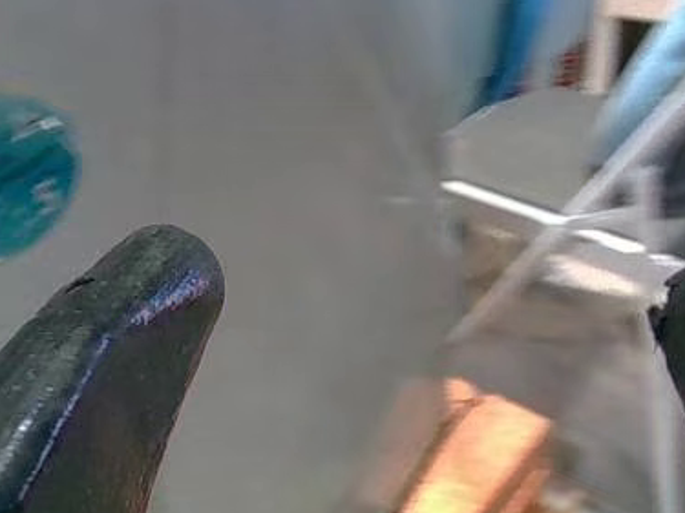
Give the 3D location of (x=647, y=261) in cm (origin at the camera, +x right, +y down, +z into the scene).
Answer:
(32.8, 0.6, 78.7)

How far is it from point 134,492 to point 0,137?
253 millimetres

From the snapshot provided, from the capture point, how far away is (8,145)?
29.9cm

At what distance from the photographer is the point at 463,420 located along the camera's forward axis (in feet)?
2.865

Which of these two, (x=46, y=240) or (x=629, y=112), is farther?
(x=629, y=112)

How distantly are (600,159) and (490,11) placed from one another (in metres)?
0.275

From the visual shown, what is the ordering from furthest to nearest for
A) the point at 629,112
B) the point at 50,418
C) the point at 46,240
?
1. the point at 629,112
2. the point at 46,240
3. the point at 50,418

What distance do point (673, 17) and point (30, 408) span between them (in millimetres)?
841

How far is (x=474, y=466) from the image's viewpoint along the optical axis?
0.821m

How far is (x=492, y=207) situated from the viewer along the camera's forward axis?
2.861ft

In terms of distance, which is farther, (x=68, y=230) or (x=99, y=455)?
(x=68, y=230)

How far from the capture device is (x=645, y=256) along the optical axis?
78.8 centimetres

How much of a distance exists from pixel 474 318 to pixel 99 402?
0.891m

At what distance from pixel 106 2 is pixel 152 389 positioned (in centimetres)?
28.0

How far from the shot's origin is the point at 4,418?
0.206ft

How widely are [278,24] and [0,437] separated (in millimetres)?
390

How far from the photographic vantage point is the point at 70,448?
6.5 centimetres

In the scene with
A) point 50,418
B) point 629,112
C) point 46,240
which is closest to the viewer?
point 50,418

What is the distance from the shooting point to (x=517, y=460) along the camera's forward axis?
2.699 feet

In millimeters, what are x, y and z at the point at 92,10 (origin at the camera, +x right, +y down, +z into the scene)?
(-105, -103, 316)

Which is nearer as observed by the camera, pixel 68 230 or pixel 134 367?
pixel 134 367

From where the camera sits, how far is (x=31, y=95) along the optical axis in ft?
0.991

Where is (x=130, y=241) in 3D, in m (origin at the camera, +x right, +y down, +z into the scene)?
(-0.027, -0.002, 0.097)
